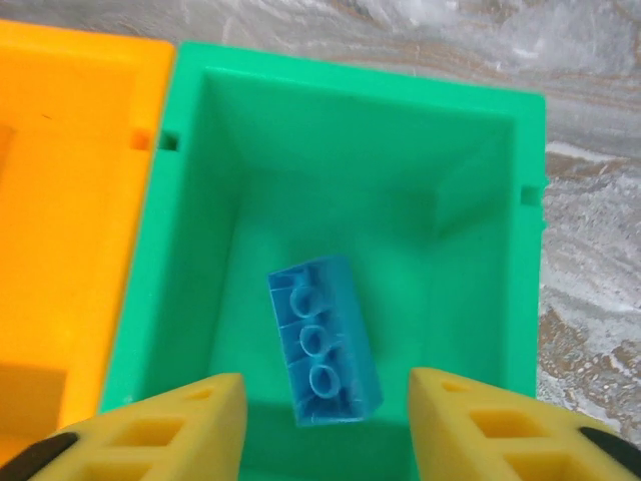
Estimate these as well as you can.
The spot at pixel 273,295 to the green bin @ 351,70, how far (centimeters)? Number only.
9

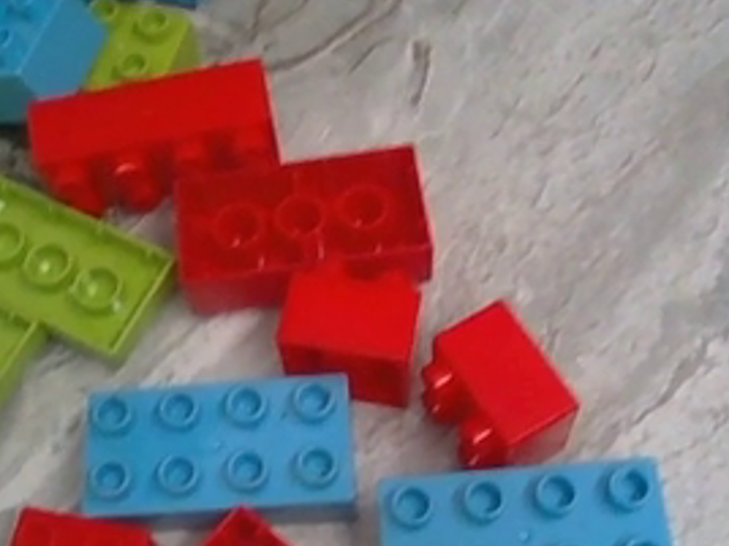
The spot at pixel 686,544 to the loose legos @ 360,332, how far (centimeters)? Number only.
9

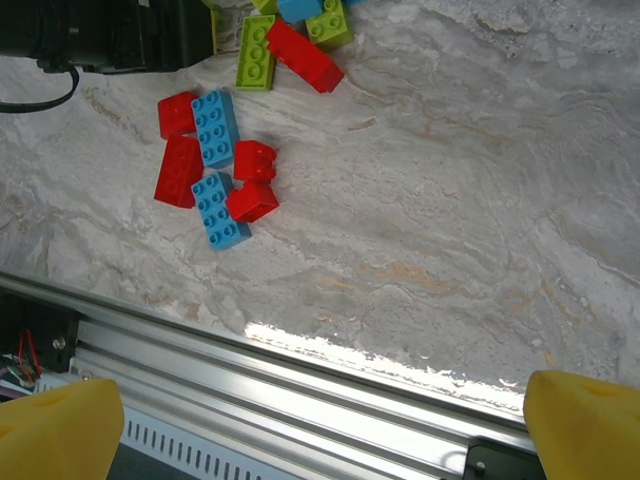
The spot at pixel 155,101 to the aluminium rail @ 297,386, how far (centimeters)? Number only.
31

